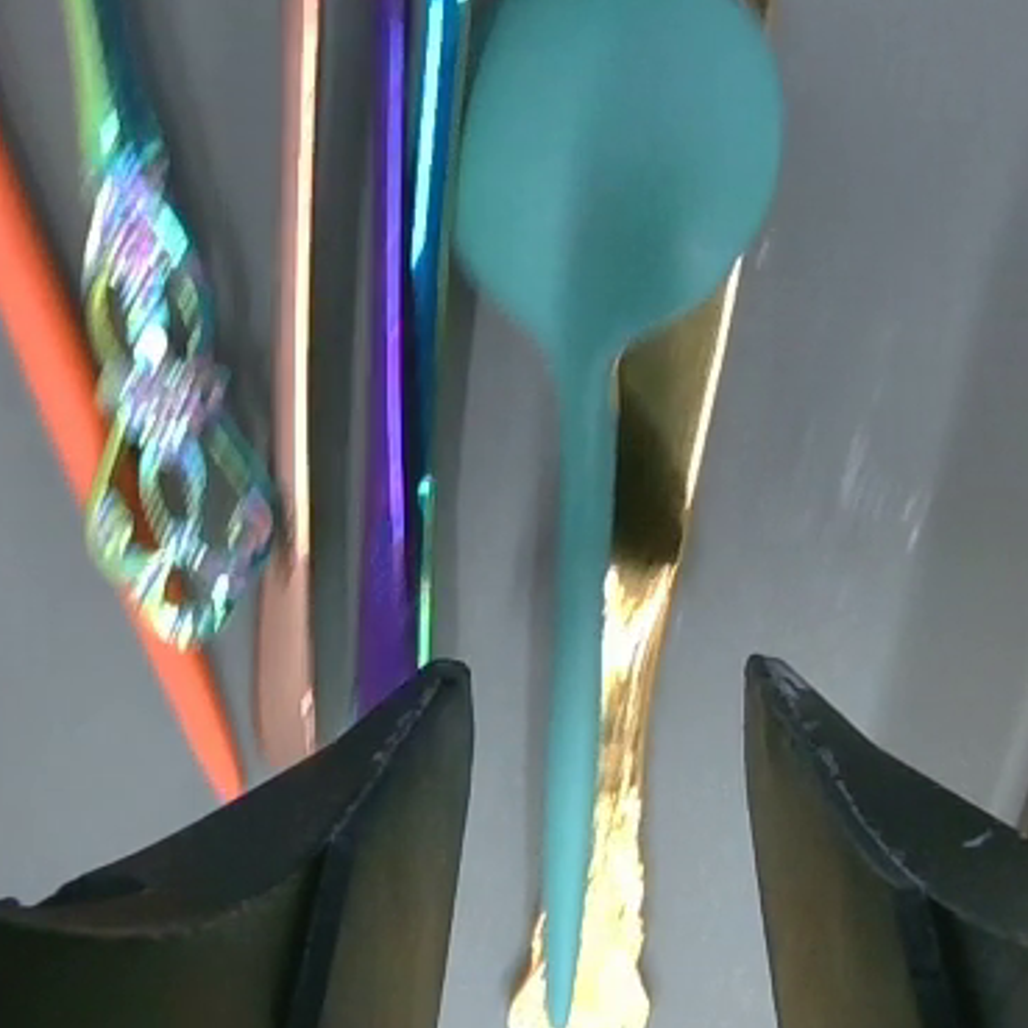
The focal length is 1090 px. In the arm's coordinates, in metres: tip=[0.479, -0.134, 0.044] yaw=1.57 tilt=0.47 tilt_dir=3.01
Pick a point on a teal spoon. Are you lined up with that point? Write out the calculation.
Teal spoon: at (622, 123)
Going straight down, the gripper lands at: (598, 637)
Error right in the image ~ 0.004 m
Error up in the image ~ 0.072 m
Image right, in the arm's axes = (cos(yaw), sin(yaw)) = (cos(1.57), sin(1.57)) = (0.001, 1.000)
Image up, in the arm's axes = (-sin(yaw), cos(yaw)) = (-1.000, 0.001)
Move = error right * image right + error up * image up = 0.004 * (0.001, 1.000) + 0.072 * (-1.000, 0.001) = (-0.072, 0.004) m
Target = tip + move = (0.479, -0.134) + (-0.072, 0.004) = (0.407, -0.130) m
Length of the move = sqrt((-0.072)**2 + 0.004**2) = 0.072 m
Lined up (within 0.02 m)? 0.072 >= 0.02, so no
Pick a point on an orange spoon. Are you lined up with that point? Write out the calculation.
Orange spoon: at (15, 291)
Going straight down, the gripper lands at: (598, 637)
Error right in the image ~ -0.073 m
Error up in the image ~ 0.054 m
Image right, in the arm's axes = (cos(yaw), sin(yaw)) = (cos(1.57), sin(1.57)) = (0.001, 1.000)
Image up, in the arm's axes = (-sin(yaw), cos(yaw)) = (-1.000, 0.001)
Move = error right * image right + error up * image up = -0.073 * (0.001, 1.000) + 0.054 * (-1.000, 0.001) = (-0.054, -0.073) m
Target = tip + move = (0.479, -0.134) + (-0.054, -0.073) = (0.425, -0.207) m
Length of the move = sqrt((-0.054)**2 + (-0.073)**2) = 0.091 m
Lined up (within 0.02 m)? 0.091 >= 0.02, so no
